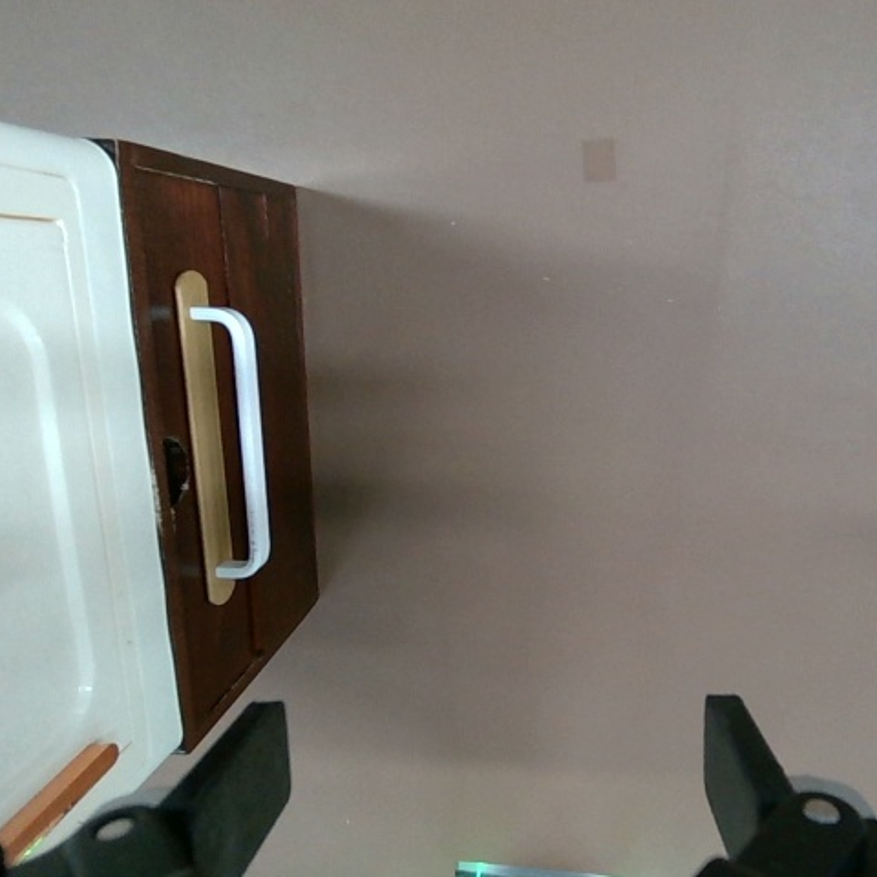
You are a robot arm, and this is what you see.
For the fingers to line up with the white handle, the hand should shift 169 mm left.
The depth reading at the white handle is 408 mm.
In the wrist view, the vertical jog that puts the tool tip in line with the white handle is 85 mm up.
